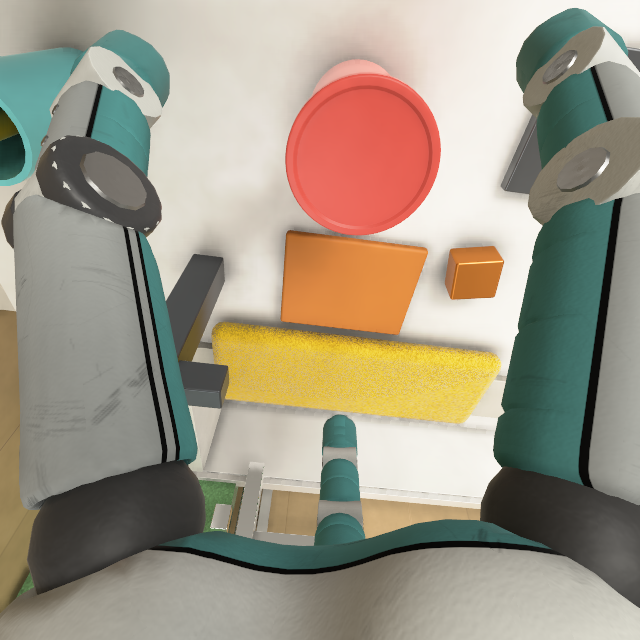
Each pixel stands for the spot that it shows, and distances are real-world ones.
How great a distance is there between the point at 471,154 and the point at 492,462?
4.764 feet

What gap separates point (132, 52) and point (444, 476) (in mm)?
1566

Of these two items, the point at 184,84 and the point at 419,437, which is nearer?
the point at 184,84

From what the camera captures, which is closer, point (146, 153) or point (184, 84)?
point (146, 153)

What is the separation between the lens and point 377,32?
291 mm

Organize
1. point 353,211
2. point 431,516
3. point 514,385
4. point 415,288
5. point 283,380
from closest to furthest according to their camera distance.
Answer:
point 514,385, point 353,211, point 415,288, point 283,380, point 431,516

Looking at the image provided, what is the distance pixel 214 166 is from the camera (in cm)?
36.4

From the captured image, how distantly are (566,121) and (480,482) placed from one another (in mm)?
1599

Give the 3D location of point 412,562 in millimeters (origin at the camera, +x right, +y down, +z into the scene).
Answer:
(8, 22, 33)

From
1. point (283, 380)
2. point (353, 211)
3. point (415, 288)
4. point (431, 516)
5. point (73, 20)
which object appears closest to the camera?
point (353, 211)

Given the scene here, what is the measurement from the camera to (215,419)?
1.42 meters

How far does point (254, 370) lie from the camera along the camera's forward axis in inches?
20.08

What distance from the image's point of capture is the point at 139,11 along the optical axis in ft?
0.95

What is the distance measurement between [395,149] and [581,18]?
146 mm

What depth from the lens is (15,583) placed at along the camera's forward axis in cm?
102.6

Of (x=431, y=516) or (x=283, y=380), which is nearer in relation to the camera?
(x=283, y=380)

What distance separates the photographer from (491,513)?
1.70 inches

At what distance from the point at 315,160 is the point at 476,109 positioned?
194mm

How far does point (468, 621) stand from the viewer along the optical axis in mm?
27

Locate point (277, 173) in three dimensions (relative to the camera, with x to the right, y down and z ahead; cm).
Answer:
(-4.3, -14.7, 36.6)

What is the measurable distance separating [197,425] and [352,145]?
110.7 cm

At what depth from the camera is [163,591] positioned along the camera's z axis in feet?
0.11

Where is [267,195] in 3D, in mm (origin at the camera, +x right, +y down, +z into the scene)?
(-55, -130, 381)
